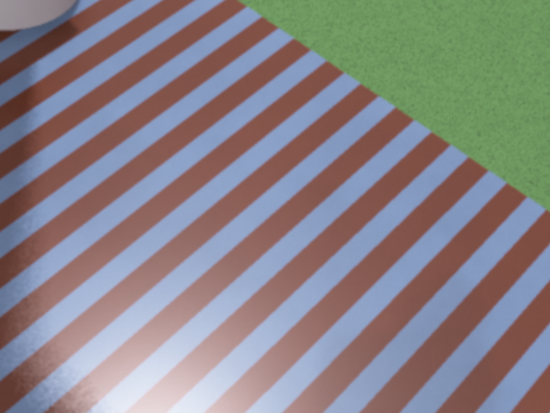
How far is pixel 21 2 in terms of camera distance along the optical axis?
21.08 inches

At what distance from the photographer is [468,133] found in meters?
1.523

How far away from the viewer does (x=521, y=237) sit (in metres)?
0.514

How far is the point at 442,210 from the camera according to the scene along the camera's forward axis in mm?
518

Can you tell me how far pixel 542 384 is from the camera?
1.534 ft

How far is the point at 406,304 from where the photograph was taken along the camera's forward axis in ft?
1.584

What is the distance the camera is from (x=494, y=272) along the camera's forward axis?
0.500m
